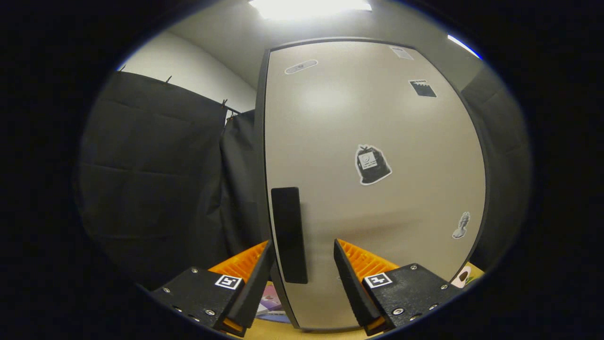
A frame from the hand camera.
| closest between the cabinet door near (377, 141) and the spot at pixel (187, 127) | the cabinet door near (377, 141) |
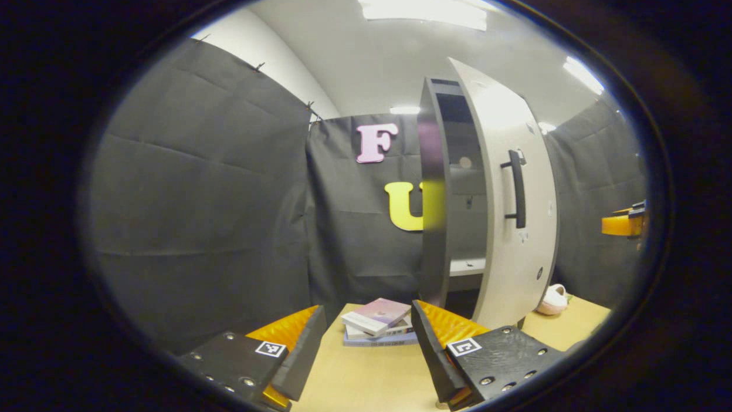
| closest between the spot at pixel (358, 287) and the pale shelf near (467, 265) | the pale shelf near (467, 265) |
